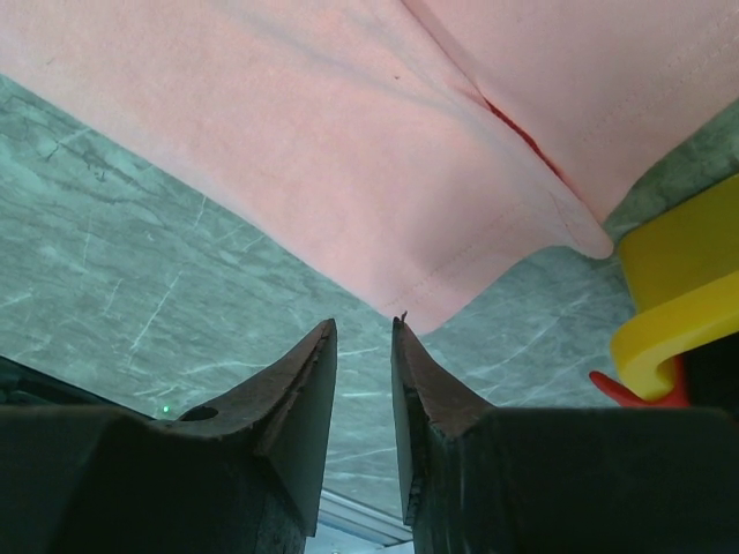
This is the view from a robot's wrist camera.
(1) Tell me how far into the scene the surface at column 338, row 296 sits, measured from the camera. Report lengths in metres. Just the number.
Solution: 0.225
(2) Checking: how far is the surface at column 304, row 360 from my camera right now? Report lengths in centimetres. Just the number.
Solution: 10.7
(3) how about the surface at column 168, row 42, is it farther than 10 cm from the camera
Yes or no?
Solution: yes
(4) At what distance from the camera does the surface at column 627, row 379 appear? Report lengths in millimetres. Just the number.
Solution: 148
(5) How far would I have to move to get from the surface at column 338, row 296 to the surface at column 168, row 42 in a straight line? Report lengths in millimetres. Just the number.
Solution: 126
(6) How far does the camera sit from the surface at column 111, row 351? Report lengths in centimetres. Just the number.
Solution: 27.8
